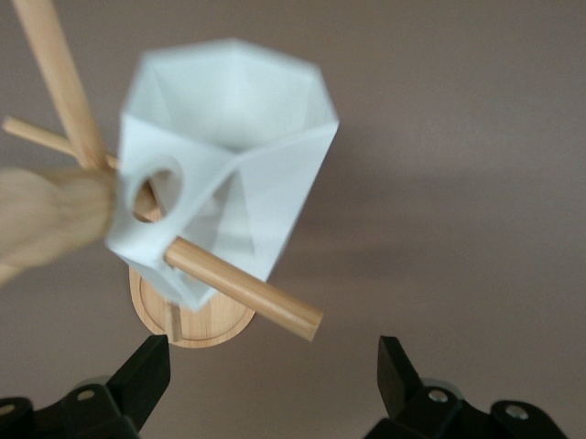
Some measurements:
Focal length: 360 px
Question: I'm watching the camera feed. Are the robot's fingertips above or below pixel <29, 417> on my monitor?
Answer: Above.

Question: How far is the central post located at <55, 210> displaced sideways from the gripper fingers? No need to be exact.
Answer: Left 5 cm.

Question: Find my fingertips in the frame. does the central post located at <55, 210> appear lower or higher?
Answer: Higher.

